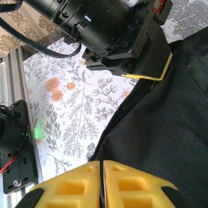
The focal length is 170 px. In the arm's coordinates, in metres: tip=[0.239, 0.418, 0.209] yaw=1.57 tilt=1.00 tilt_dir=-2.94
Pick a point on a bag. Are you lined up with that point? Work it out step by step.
Bag: at (176, 130)
Going straight down, the gripper lands at: (140, 188)
Gap right in the picture ~ 0.057 m
Gap up in the picture ~ 0.052 m
Picture right, in the arm's axes = (cos(yaw), sin(yaw)) = (cos(1.57), sin(1.57)) = (0.001, 1.000)
Picture up, in the arm's axes = (-sin(yaw), cos(yaw)) = (-1.000, 0.001)
Move = gap right * picture right + gap up * picture up = 0.057 * (0.001, 1.000) + 0.052 * (-1.000, 0.001) = (-0.052, 0.057) m
Target = tip + move = (0.239, 0.418) + (-0.052, 0.057) = (0.187, 0.475) m
Distance to move = sqrt((-0.052)**2 + 0.057**2) = 0.077 m
Lined up (within 0.02 m)? 0.077 >= 0.02, so no
